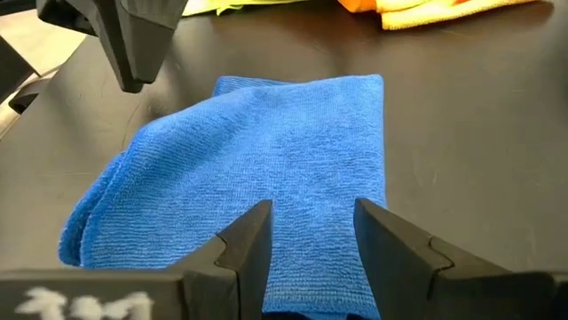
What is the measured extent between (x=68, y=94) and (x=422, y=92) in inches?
12.23

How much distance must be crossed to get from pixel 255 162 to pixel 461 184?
0.367ft

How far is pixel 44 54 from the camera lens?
2300mm

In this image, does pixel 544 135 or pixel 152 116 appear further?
pixel 152 116

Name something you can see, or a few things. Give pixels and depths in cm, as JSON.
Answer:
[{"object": "blue cloth", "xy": [310, 178], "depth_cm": 15.7}]

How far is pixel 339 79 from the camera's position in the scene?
0.20 m

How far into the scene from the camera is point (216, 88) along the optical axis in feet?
0.74

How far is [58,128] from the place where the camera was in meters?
0.24

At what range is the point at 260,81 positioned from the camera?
9.02 inches

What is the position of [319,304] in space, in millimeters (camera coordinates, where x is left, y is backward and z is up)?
(-14, -117, -58)

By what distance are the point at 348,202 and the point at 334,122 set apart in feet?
0.19

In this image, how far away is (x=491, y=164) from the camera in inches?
6.05

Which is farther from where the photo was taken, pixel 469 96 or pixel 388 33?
pixel 388 33

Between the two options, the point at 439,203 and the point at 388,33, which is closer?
the point at 439,203

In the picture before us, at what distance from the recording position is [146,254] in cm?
13.7

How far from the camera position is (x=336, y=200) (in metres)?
0.15

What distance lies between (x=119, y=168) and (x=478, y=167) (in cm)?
19.0

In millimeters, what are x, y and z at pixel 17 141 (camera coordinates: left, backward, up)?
(226, -241, 17)
